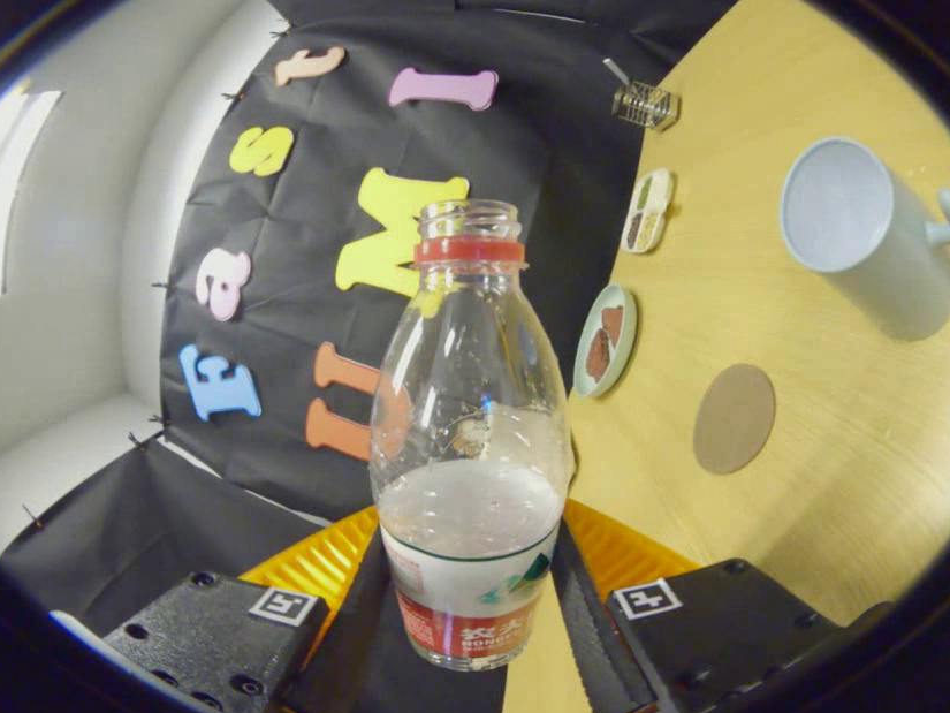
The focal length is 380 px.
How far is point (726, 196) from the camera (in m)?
0.31
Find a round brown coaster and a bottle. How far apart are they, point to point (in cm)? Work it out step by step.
Round brown coaster: at (737, 408), depth ≈ 24.3 cm
Bottle: at (471, 463), depth ≈ 9.3 cm
Difference in the image plane ≈ 21.9 cm
Depth difference = 24.3 − 9.3 = 15.0 cm
Distance = √(difference in the image plane² + depth difference²) = √(21.9² + 15.0²) = 26.5 cm
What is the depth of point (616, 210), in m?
0.71
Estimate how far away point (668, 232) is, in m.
0.47
